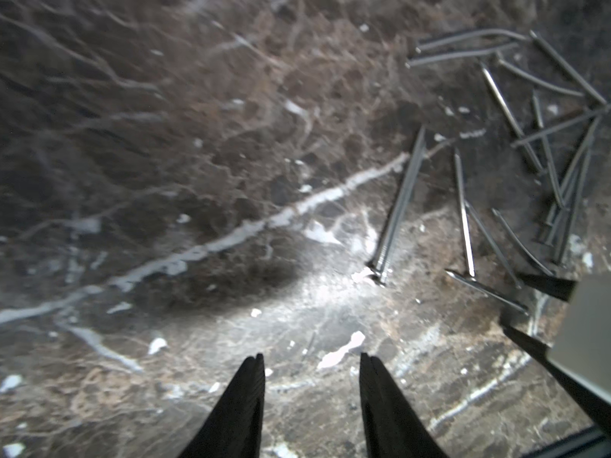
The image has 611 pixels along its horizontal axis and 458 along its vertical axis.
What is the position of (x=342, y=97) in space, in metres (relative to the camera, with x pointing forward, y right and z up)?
(0.116, 0.017, 0.057)

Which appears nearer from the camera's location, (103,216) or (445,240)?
(103,216)

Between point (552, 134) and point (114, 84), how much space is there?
22.7 centimetres

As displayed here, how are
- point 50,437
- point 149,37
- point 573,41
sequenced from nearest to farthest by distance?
1. point 149,37
2. point 50,437
3. point 573,41

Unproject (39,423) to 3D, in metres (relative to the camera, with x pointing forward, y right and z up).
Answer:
(0.117, -0.115, -0.079)

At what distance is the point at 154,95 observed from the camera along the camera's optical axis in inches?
3.93

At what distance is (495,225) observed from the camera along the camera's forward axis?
0.505ft

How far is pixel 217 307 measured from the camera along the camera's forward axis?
0.124 meters

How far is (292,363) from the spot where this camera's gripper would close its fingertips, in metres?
0.049

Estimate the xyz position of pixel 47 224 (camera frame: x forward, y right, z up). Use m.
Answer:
(0.101, -0.098, 0.002)

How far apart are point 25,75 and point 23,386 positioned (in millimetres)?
115

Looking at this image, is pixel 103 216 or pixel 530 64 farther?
pixel 530 64

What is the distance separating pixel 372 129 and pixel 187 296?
0.114 m

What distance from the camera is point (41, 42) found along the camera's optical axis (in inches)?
3.50

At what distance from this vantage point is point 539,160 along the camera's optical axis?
0.152 metres

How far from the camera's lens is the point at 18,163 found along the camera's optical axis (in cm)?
9.5

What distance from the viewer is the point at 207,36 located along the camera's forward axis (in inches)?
3.91

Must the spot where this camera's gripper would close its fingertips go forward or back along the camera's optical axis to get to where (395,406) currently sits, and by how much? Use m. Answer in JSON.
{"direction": "back", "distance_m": 0.027}

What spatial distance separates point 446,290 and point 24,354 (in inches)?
8.12

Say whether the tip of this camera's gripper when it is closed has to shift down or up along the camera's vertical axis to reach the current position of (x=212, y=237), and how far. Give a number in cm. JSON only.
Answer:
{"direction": "up", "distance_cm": 4.5}

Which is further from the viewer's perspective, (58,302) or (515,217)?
(515,217)

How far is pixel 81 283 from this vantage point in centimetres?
10.8

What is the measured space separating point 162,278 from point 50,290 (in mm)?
40

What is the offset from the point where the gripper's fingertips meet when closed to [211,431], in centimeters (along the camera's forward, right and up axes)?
(-3.3, -2.6, 0.3)

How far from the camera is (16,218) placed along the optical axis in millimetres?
98

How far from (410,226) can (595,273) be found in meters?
0.172

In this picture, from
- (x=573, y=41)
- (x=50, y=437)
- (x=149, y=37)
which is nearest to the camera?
(x=149, y=37)
